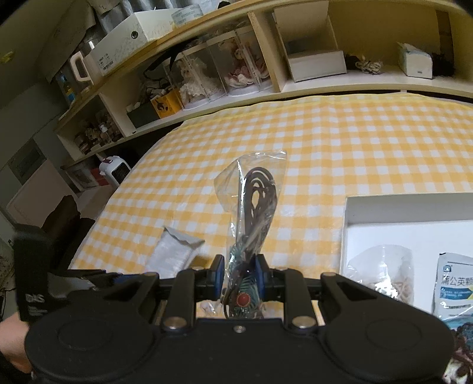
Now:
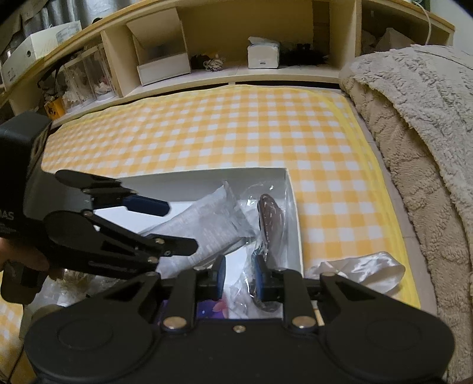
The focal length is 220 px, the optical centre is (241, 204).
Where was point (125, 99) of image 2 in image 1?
[284, 94]
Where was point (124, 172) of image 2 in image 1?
[364, 184]
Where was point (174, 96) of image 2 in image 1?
[351, 98]
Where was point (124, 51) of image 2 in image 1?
[271, 40]
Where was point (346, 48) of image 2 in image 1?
out of view
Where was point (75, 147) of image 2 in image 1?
[241, 146]
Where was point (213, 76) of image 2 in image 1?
[380, 80]
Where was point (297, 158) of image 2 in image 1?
out of view
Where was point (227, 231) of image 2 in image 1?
out of view
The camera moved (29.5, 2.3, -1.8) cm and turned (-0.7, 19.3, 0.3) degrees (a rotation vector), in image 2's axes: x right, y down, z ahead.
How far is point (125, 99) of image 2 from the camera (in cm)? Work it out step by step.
In image 1: (284, 94)
Lens distortion: too large to triangulate
Estimated depth: about 57.1 cm
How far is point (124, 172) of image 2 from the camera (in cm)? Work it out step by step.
In image 1: (364, 184)
Lens distortion: too large to triangulate
Estimated depth: about 36.3 cm
